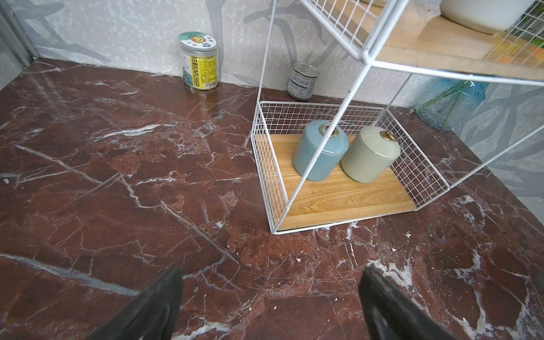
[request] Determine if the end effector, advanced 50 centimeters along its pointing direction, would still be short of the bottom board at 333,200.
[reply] No
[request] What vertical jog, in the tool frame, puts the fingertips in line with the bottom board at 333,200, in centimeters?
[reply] Down by 11.0 centimeters
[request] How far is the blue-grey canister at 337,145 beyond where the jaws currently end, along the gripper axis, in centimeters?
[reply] 21.8 centimeters
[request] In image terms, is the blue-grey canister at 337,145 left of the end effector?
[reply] No
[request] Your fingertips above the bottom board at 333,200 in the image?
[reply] No
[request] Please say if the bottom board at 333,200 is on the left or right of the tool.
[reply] Right
